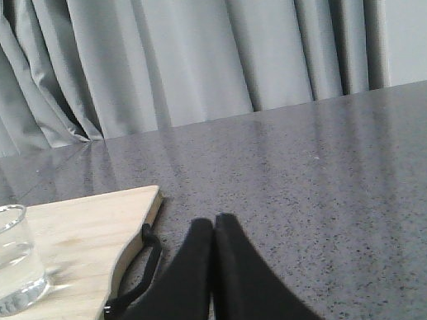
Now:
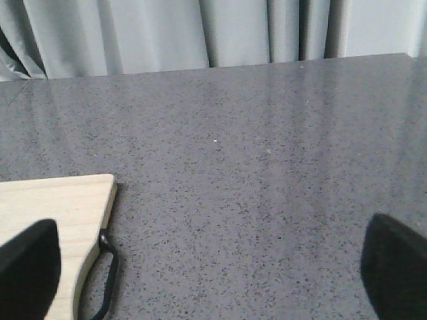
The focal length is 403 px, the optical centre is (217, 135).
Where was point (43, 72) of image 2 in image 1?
[100, 133]
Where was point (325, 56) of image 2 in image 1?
[370, 88]
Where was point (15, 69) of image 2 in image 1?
[75, 132]
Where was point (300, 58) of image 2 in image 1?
[344, 94]
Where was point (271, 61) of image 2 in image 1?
[314, 99]
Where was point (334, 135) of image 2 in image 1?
[386, 139]
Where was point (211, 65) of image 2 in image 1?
[255, 110]
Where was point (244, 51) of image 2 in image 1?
[285, 92]
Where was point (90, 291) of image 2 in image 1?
[131, 278]
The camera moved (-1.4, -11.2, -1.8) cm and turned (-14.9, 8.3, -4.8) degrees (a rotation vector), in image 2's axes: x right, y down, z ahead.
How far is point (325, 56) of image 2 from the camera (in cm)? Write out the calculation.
In image 1: (370, 88)
Lens distortion: small
Without the rotation = (370, 88) rotated by (14.9, -8.3, 4.8) degrees = (321, -8)
Shift in y = -8 − 56 = -64 px
Pixels from centre = -8 − 135 = -143 px
Depth = (focal length × move down − pixels from centre × move ahead) / shift = (403 × (-11.2) − (-143) × (-1.8)) / (-64) = (-4513.6 − 257.4) / (-64) = -4771 / (-64) = 74.5 cm
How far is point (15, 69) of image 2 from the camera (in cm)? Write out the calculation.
In image 1: (75, 132)
Lens distortion: small
Without the rotation = (75, 132) rotated by (14.9, -8.3, 4.8) degrees = (3, 4)
Shift in y = 4 − 69 = -65 px
Pixels from centre = 4 − 135 = -131 px
Depth = (focal length × move down − pixels from centre × move ahead) / shift = (403 × (-11.2) − (-131) × (-1.8)) / (-65) = (-4513.6 − 235.8) / (-65) = -4749.4 / (-65) = 73.1 cm
